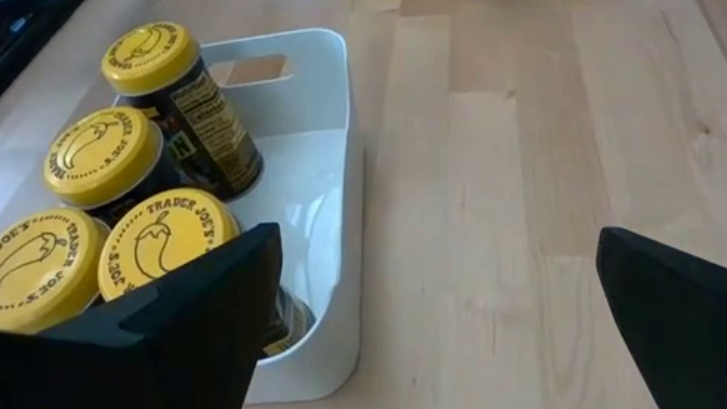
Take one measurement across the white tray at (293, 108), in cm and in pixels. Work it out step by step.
Real span ≈ 20.4 cm
Edges: (273, 34), (321, 397)
Apparent span = √((321 - 273)² + (397 - 34)²) = 366 px
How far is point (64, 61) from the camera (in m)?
0.477
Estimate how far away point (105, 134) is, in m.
0.207
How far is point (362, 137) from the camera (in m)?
0.317
